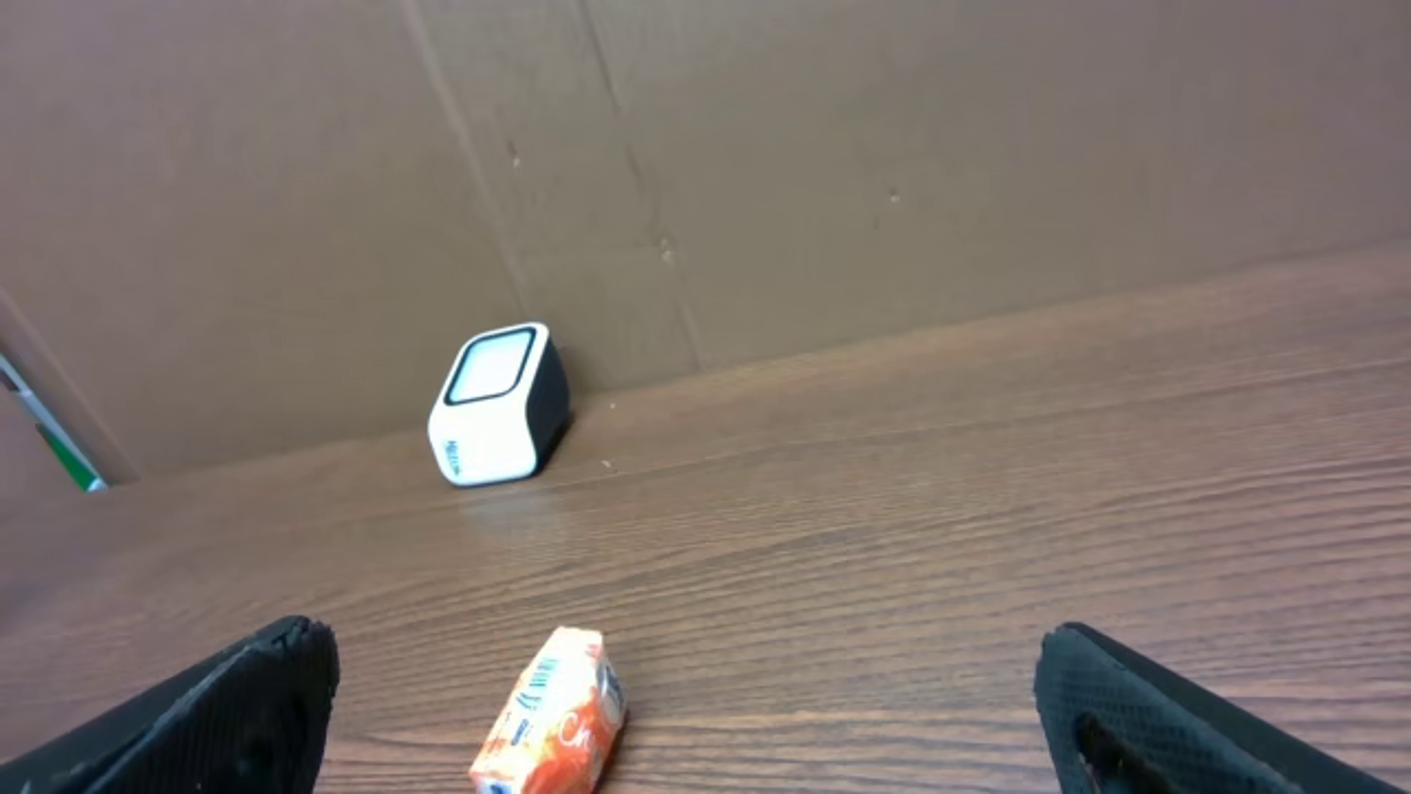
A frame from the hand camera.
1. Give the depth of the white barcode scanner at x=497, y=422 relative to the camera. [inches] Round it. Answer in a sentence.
The white barcode scanner at x=497, y=422 is at a depth of 22in.
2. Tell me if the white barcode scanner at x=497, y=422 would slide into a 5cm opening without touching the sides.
no
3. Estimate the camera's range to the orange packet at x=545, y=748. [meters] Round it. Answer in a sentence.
In this image, the depth of the orange packet at x=545, y=748 is roughly 0.27m.
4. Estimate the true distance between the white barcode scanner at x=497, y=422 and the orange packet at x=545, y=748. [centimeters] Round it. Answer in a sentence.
The real-world distance between the white barcode scanner at x=497, y=422 and the orange packet at x=545, y=748 is approximately 32cm.
